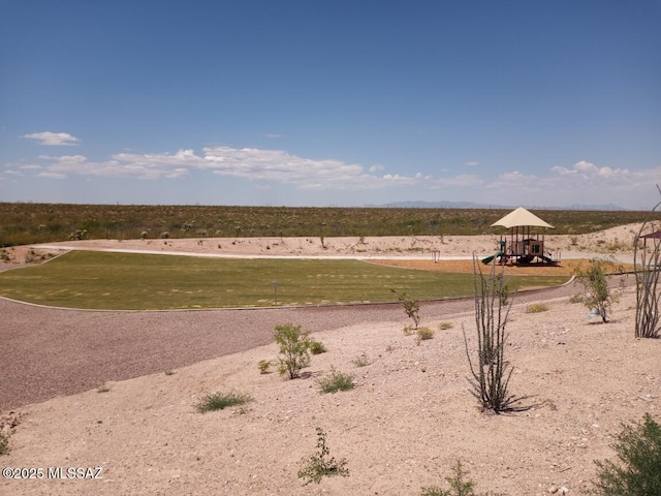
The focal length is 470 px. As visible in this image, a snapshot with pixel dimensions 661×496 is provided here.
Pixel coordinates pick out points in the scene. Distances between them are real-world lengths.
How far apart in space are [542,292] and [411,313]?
1001 centimetres

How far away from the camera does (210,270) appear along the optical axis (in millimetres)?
28688

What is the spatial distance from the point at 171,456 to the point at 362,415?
3.00 m

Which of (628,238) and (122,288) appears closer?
(122,288)

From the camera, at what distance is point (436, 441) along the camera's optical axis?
21.2 feet

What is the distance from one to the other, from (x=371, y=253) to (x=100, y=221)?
39.6 m

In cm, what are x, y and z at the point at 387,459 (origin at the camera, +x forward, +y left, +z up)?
(622, -76, -279)

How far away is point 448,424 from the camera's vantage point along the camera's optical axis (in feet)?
22.8

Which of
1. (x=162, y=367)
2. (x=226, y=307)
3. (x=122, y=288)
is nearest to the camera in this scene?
(x=162, y=367)

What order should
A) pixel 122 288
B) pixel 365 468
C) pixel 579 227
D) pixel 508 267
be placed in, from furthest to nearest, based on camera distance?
1. pixel 579 227
2. pixel 508 267
3. pixel 122 288
4. pixel 365 468

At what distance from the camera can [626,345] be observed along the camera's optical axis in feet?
29.0

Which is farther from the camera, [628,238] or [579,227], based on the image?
[579,227]

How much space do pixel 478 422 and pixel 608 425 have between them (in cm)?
166

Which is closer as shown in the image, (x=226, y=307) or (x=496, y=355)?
(x=496, y=355)

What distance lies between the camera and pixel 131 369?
12375 mm

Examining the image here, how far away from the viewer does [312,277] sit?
26031 millimetres

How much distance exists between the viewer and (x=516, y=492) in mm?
5191

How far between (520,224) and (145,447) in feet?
92.1

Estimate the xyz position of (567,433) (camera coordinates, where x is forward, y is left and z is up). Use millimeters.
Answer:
(6223, -3128, -2447)

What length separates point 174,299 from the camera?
20.6m

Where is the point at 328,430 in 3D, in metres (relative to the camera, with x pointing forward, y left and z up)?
(7.33, 0.02, -2.83)

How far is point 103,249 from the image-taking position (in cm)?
3872

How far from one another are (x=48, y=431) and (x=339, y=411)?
18.0 ft
